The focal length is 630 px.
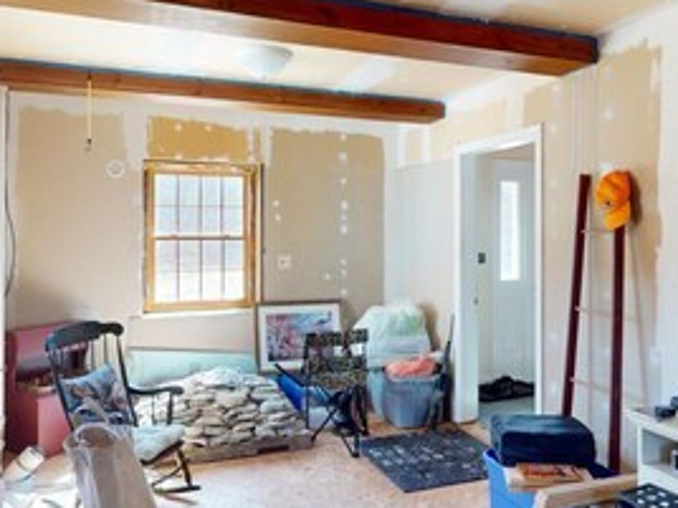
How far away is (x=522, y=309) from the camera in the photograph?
599 centimetres

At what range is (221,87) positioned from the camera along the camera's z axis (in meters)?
4.52

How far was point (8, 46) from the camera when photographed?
3841 millimetres

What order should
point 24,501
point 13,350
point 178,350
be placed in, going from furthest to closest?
point 178,350, point 13,350, point 24,501

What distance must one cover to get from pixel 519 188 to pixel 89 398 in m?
4.21

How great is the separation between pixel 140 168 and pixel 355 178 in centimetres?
188

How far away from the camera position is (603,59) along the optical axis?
3359 millimetres

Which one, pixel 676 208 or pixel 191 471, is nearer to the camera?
pixel 676 208

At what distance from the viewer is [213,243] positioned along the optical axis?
5392 mm

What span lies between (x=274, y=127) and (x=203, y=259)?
1285 mm

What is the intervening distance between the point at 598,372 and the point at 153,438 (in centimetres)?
247

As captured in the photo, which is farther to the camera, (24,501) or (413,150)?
(413,150)

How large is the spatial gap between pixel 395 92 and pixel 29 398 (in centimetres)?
340

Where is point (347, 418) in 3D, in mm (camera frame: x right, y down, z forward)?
(70, 1226, 4562)

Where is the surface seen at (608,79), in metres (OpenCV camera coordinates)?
(1.42, -0.91, 3.32)

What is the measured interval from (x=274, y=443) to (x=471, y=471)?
133 cm

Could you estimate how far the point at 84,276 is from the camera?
15.9 feet

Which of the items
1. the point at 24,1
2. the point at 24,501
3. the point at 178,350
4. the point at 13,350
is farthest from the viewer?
the point at 178,350

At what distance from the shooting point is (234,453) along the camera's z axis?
410 centimetres

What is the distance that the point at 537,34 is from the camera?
3.27m

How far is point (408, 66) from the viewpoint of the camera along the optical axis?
411cm

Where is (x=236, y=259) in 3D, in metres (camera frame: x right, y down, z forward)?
(-0.88, 0.06, 5.46)

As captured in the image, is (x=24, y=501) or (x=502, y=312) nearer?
(x=24, y=501)
